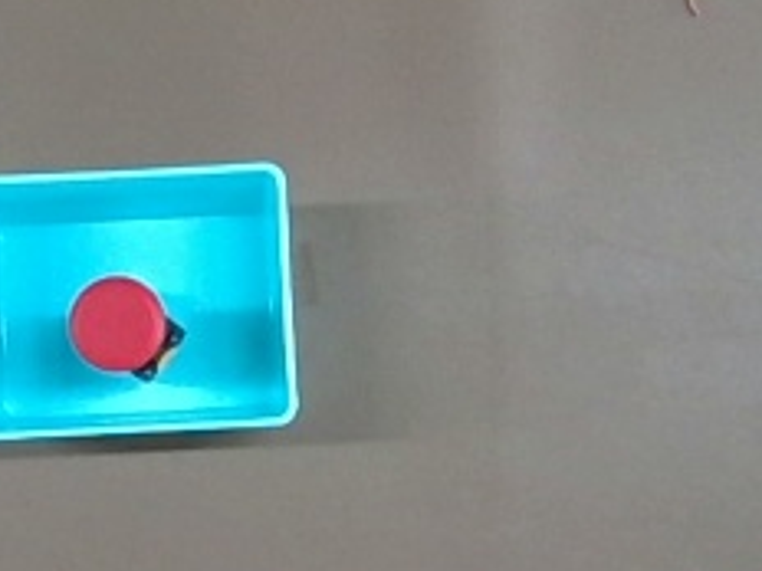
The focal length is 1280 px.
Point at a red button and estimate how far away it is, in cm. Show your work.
Location: (113, 326)
Endpoints: (70, 324), (165, 324)
Size in pixels = 165 - 70 = 95 px
Actual size ≈ 3.8 cm
Depth = focal length × actual size / size in pixels = 1280 × 3.8 / 95 = 51.2 cm
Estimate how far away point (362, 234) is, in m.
0.59
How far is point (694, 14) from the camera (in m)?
0.60
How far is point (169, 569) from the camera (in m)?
0.58
